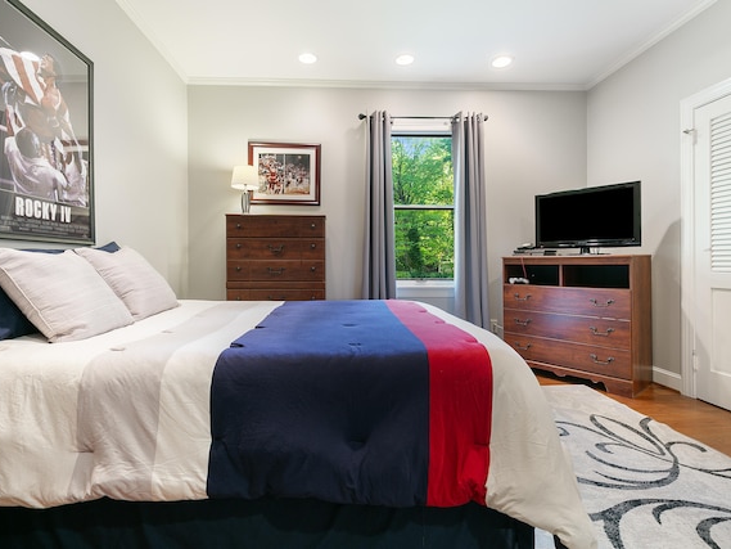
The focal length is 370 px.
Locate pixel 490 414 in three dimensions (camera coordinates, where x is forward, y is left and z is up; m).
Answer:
(1.02, -0.33, -0.38)

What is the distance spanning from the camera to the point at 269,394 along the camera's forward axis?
3.26 feet

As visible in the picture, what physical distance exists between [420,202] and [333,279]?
1.24m

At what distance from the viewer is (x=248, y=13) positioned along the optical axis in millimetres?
2680

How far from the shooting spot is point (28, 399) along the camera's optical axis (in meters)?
0.98

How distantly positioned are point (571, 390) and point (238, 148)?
365cm

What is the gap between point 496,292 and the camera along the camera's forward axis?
3979 mm

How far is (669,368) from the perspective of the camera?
9.93 ft

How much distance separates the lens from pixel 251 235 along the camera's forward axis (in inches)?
125

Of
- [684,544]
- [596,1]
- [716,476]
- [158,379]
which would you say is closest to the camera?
[158,379]

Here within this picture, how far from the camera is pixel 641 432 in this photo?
2203mm

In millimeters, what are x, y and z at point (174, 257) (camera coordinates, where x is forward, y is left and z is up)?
(3370, 1766, 154)

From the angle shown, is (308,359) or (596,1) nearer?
(308,359)

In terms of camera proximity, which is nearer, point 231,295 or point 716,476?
point 716,476

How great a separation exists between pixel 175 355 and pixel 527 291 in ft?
9.99

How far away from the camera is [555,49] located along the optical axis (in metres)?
3.24

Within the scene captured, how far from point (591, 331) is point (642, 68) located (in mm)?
2261

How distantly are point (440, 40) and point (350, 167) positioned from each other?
133cm

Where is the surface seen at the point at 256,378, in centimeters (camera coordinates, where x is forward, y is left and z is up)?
(100, 30, -28)

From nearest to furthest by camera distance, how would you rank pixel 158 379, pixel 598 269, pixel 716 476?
pixel 158 379, pixel 716 476, pixel 598 269

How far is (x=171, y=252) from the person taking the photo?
10.9 feet

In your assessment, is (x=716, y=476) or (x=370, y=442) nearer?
(x=370, y=442)

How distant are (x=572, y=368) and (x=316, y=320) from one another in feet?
8.17
